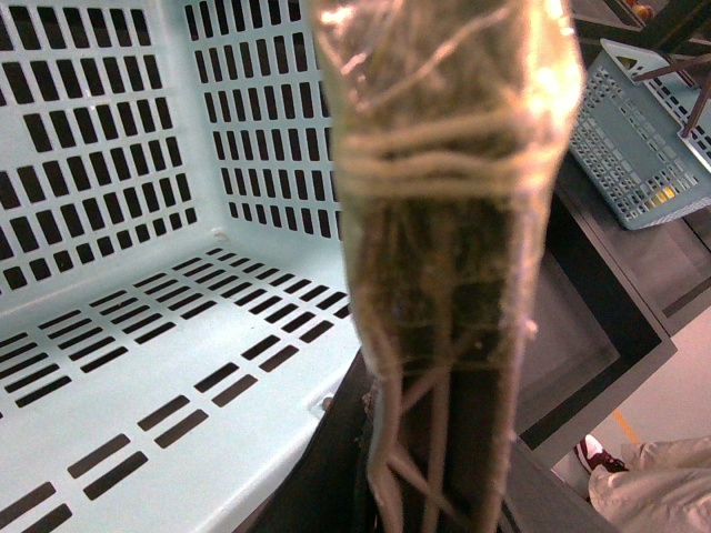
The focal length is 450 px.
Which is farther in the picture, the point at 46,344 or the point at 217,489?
the point at 46,344

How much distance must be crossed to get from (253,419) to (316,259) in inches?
5.51

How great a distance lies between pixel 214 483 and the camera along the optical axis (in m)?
0.164

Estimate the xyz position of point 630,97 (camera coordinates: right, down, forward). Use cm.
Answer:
(49.3, -31.4, 78.5)

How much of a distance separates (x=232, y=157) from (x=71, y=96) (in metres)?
0.103

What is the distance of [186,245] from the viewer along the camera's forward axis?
1.151ft

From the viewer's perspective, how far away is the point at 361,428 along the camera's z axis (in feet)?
0.241

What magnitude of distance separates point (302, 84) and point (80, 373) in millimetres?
207

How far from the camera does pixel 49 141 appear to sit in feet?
0.870

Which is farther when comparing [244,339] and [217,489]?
[244,339]

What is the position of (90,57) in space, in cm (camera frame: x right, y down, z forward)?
(-16.1, -13.2, 26.8)

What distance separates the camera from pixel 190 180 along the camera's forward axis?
1.112 feet

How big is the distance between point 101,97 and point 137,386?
0.184 metres

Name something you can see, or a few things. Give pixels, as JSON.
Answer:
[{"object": "tape-wrapped handle", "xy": [444, 222]}]

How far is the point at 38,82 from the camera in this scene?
0.835 feet

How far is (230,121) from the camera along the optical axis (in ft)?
1.011

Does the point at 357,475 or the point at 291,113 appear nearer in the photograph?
the point at 357,475

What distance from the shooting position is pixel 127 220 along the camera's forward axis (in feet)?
1.032
